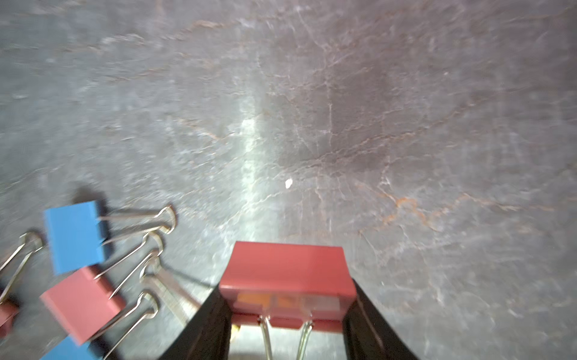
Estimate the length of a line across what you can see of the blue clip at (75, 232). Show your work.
Physical size ≈ 5.1 cm
Endpoints: (70, 205), (83, 266)
Size in the image = sqrt((83 - 70)^2 + (266 - 205)^2) = 62 px
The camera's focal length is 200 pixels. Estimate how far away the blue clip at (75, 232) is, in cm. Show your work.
Distance from the camera = focal length * physical size / size in the image = 200 * 5.1 / 62 = 16.5 cm
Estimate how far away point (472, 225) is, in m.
0.17
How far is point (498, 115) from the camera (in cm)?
16.1
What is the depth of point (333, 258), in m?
0.09
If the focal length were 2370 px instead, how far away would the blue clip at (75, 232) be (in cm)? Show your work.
Distance from the camera = focal length * physical size / size in the image = 2370 * 5.1 / 62 = 195.0 cm
